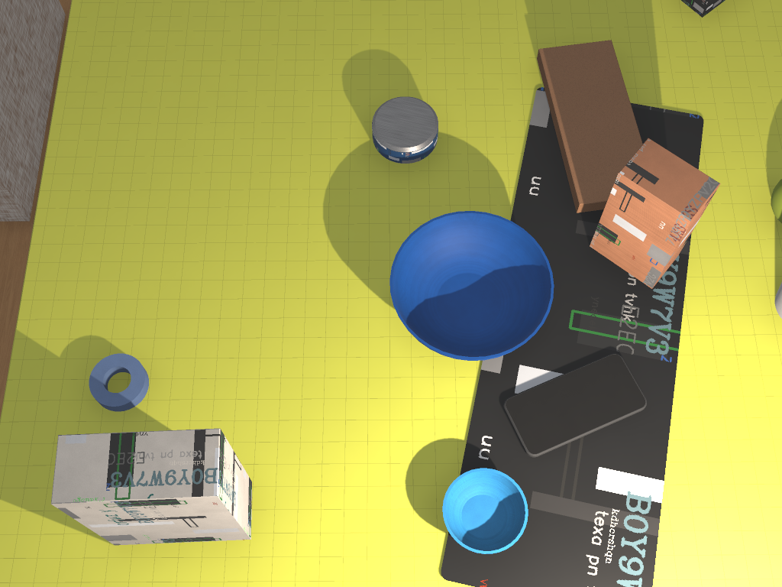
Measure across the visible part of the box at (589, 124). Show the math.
Real span ~ 10.5 cm
Opposite edges: (556, 133), (632, 113)
Span in the image = sqrt((632 - 556)**2 + (133 - 113)**2) = 79 px
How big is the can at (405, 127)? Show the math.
Real span ~ 8.8 cm
Opposite edges: (405, 96), (405, 163)
Span in the image = 163 - 96 = 67 px
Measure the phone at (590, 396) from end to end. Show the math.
Real span ~ 15.2 cm
Opposite edges: (515, 430), (633, 378)
Span in the image = sqrt((633 - 515)**2 + (430 - 378)**2) = 129 px
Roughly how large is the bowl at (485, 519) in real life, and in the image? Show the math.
Real span ~ 8.9 cm
Opposite edges: (485, 468), (485, 553)
Span in the image = 553 - 468 = 85 px
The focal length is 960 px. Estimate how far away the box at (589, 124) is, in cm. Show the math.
Distance from the camera = focal length * real span / span in the image = 960 * 10.5 / 79 = 127.6 cm
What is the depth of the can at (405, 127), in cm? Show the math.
Distance from the camera = focal length * real span / span in the image = 960 * 8.8 / 67 = 126.1 cm
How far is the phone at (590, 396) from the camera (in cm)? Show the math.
Distance from the camera = focal length * real span / span in the image = 960 * 15.2 / 129 = 113.1 cm
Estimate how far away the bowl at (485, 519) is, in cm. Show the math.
Distance from the camera = focal length * real span / span in the image = 960 * 8.9 / 85 = 100.5 cm
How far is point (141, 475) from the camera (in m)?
0.860
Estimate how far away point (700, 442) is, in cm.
108.4
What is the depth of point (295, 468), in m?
1.075
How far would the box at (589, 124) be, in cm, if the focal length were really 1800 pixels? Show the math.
Distance from the camera = focal length * real span / span in the image = 1800 * 10.5 / 79 = 239.2 cm
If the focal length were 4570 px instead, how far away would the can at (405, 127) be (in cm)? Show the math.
Distance from the camera = focal length * real span / span in the image = 4570 * 8.8 / 67 = 600.2 cm
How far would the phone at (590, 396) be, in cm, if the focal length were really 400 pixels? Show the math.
Distance from the camera = focal length * real span / span in the image = 400 * 15.2 / 129 = 47.1 cm
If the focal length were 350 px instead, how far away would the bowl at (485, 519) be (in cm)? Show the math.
Distance from the camera = focal length * real span / span in the image = 350 * 8.9 / 85 = 36.6 cm
